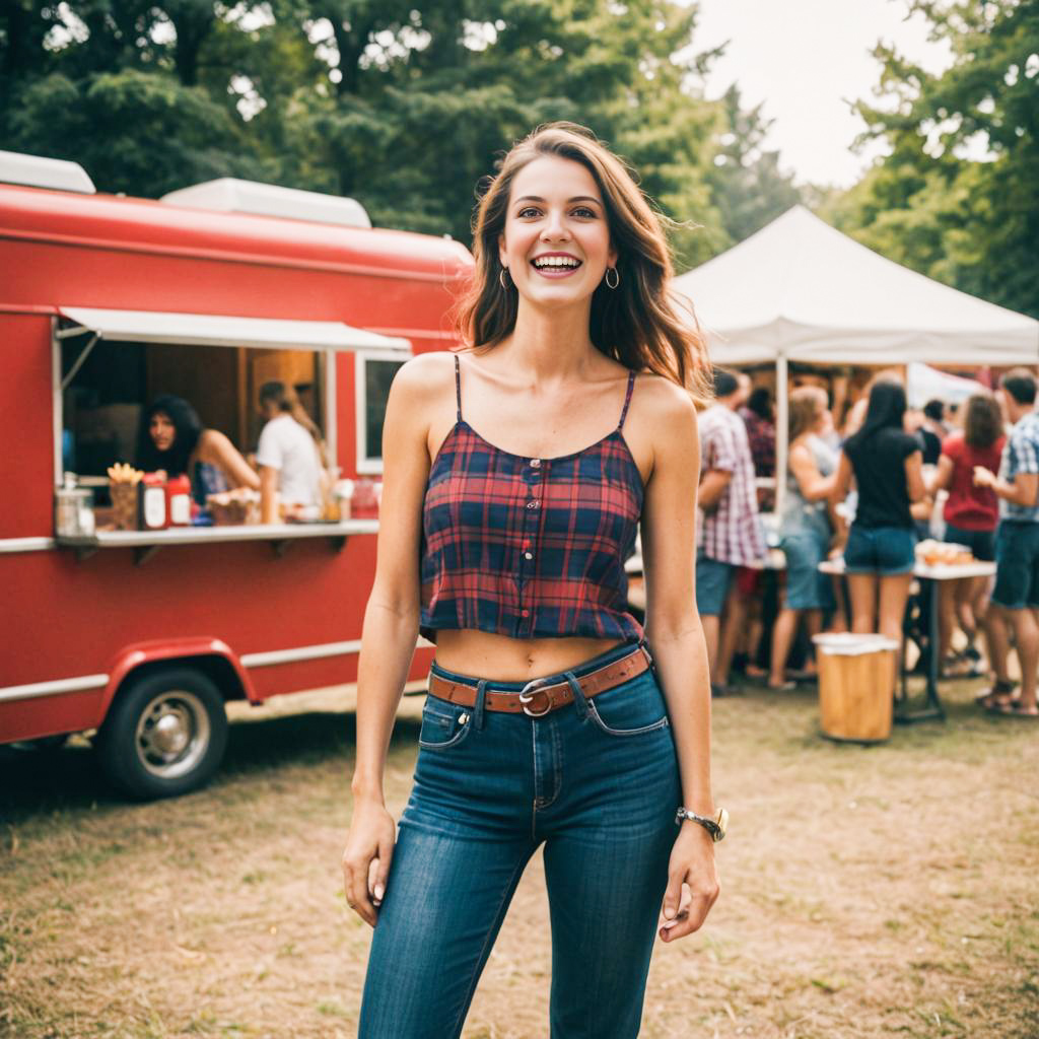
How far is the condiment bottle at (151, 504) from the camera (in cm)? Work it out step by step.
Edge pixels: (153, 472), (153, 530)
Actual span ≈ 27.6 cm
Span in the image = 530 - 472 = 58 px
Focal length ≈ 1250 px
Depth = focal length · actual span / span in the image = 1250 · 27.6 / 58 = 594.8 cm
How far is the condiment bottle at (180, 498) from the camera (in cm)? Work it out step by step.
Edge pixels: (178, 476), (179, 526)
Actual span ≈ 24.6 cm
Span in the image = √((179 - 178)² + (526 - 476)²) = 50 px
Depth = focal length · actual span / span in the image = 1250 · 24.6 / 50 = 615.0 cm
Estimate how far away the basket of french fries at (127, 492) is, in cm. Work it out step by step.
Edge pixels: (125, 463), (125, 530)
Actual span ≈ 32.1 cm
Span in the image = 530 - 463 = 67 px
Depth = focal length · actual span / span in the image = 1250 · 32.1 / 67 = 598.9 cm
